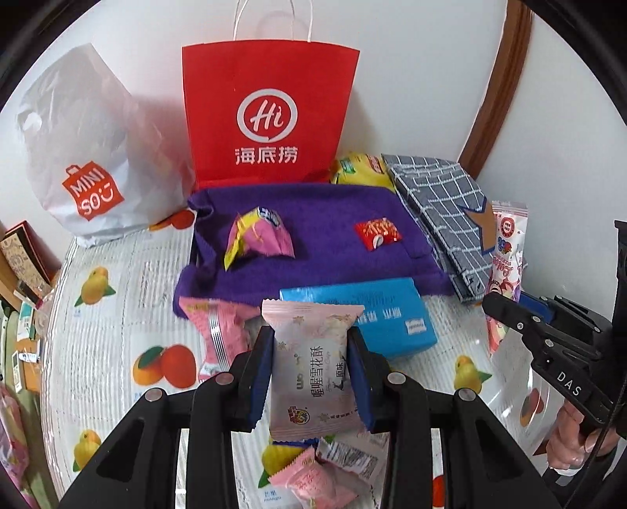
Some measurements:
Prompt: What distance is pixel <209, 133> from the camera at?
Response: about 27.6 cm

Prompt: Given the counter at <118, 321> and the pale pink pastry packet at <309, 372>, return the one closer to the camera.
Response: the pale pink pastry packet

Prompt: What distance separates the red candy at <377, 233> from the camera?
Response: about 34.9 cm

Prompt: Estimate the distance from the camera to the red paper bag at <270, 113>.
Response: about 27.6 cm

